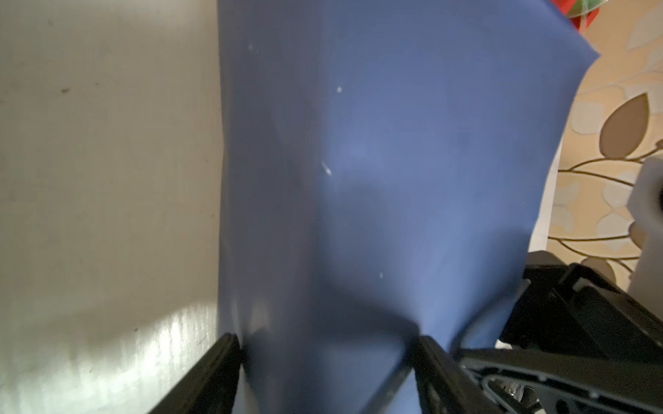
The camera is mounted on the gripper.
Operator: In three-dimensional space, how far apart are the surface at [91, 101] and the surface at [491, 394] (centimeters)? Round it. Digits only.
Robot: 21
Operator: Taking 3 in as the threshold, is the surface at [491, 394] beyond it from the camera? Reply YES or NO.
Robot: YES
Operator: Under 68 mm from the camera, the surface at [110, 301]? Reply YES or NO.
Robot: NO
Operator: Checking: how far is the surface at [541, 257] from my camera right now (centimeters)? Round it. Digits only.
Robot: 17
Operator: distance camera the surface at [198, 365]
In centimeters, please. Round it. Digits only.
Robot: 7
